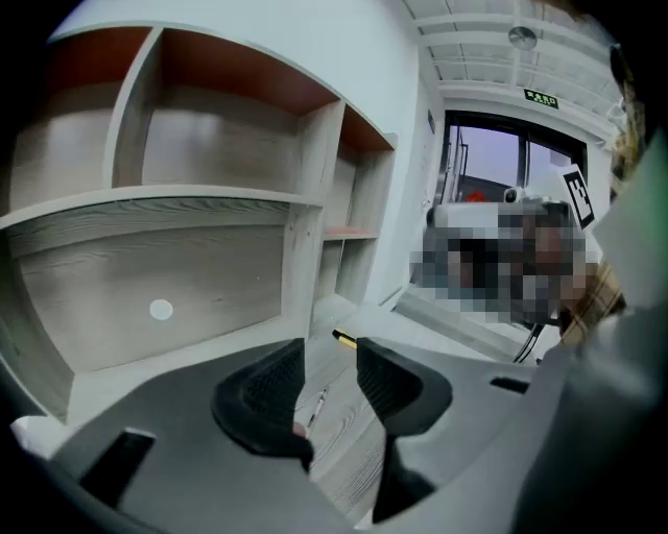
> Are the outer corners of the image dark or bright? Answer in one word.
Dark
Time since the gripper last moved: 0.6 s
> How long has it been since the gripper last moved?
0.6 seconds
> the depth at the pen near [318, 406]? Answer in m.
0.228
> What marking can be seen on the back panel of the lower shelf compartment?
There is a pale round spot on the panel.
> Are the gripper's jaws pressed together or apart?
The gripper's jaws are apart, with a gap between them.
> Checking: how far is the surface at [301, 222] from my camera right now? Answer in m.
0.327
